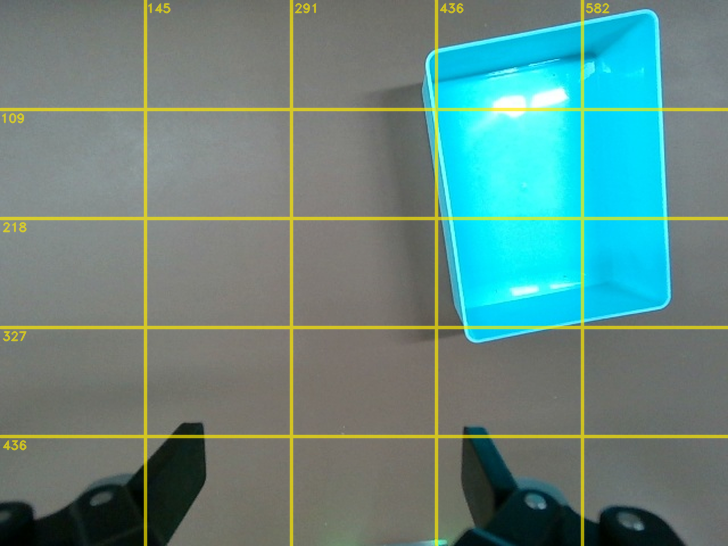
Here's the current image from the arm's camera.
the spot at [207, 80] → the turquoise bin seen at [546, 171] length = 17.7 inches
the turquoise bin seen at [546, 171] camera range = 22.7 inches
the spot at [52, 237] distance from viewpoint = 22.9 inches
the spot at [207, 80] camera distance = 21.5 inches
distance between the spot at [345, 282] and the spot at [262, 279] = 4.4 inches
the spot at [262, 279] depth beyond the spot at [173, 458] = 18.6 inches
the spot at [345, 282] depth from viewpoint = 23.7 inches
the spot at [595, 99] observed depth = 21.9 inches
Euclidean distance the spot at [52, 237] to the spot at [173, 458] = 23.3 inches
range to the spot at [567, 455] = 25.9 inches
